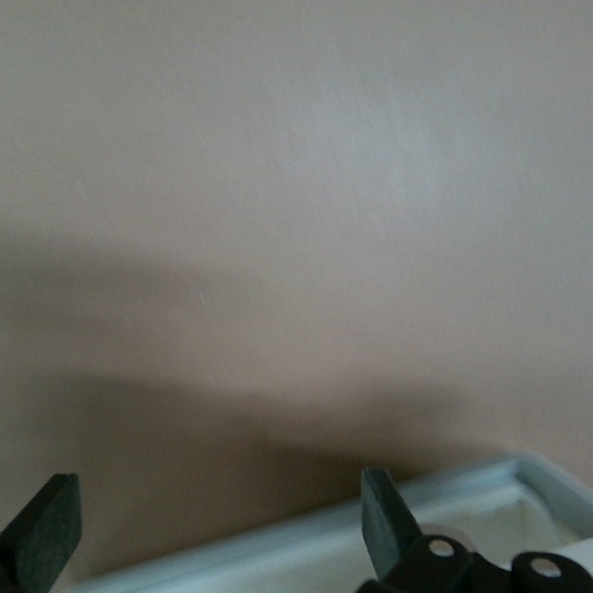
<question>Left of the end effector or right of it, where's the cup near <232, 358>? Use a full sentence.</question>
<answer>I can't see the cup here.</answer>
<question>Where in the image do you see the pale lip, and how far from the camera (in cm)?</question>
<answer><434, 508>, 24.9cm</answer>
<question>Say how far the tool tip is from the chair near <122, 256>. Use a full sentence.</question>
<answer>I don't see a chair.</answer>
